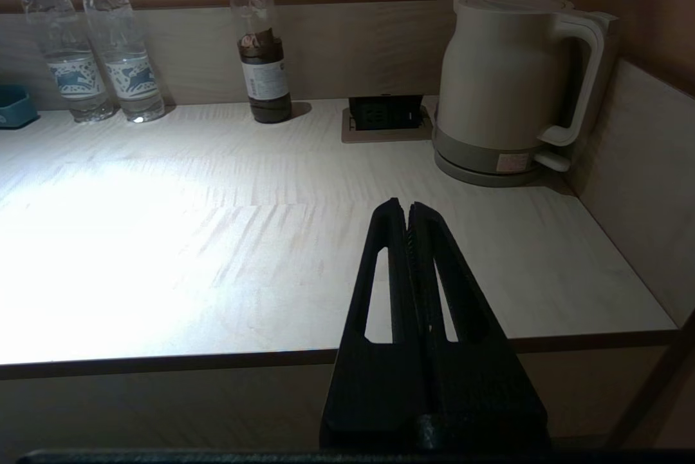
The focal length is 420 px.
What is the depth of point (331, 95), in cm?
72.8
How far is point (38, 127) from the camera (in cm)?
66.1
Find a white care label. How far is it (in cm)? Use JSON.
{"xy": [264, 76], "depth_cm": 60.8}
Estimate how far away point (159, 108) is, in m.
0.677
